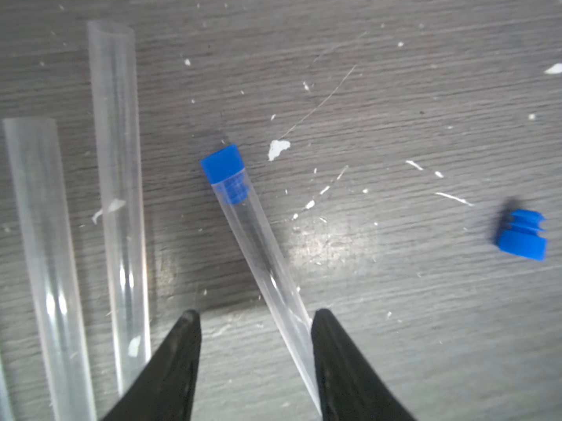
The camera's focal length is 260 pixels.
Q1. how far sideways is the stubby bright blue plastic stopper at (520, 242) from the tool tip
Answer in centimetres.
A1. That's 12.9 centimetres to the right.

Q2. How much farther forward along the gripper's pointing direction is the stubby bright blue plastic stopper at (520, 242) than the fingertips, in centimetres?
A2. Around 3.6 centimetres to go.

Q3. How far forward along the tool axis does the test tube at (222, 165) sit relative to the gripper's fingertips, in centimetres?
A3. That'd be 3.2 centimetres.

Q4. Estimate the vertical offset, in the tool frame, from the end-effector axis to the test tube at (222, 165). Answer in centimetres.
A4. You'd move 4.6 centimetres up.

